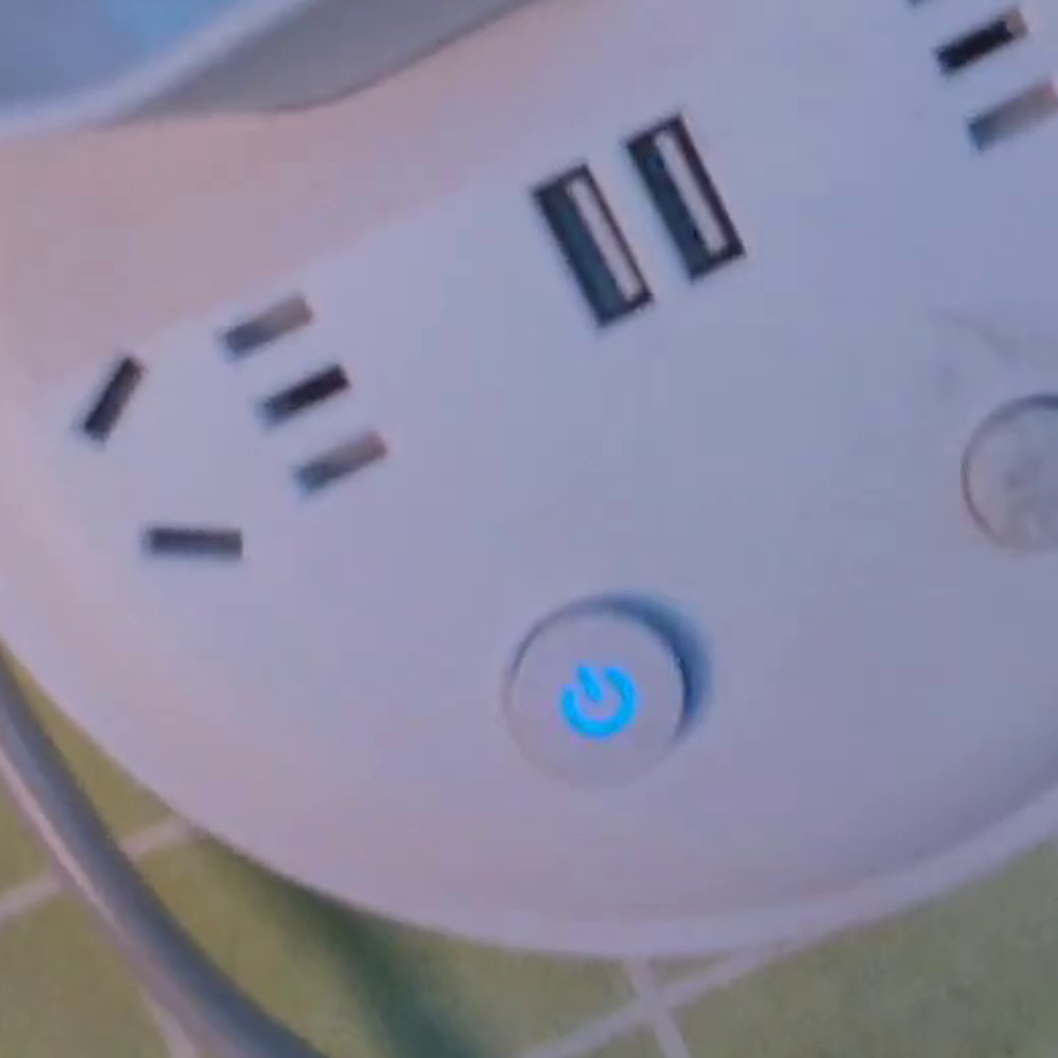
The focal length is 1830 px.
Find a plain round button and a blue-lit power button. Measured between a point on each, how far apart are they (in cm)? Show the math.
Plain round button: pixel (1038, 468), depth ≈ 15.4 cm
Blue-lit power button: pixel (599, 696), depth ≈ 15.8 cm
Offset in the image plane ≈ 4.2 cm
Depth offset = 15.8 - 15.4 = 0.4 cm
Straight-line distance = sqrt(offset in the image plane^2 + depth offset^2) = sqrt(4.2^2 + 0.4^2) = 4.2 cm
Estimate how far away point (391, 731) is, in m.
0.16
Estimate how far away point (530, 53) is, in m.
0.14
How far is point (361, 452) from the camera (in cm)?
15.4
